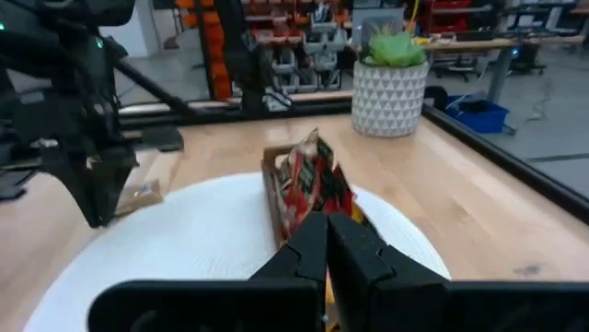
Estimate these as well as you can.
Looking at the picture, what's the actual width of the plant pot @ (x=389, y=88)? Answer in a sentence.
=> That'd be about 5.0 inches.
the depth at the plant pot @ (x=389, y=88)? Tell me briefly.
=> Estimated at 20.0 inches.
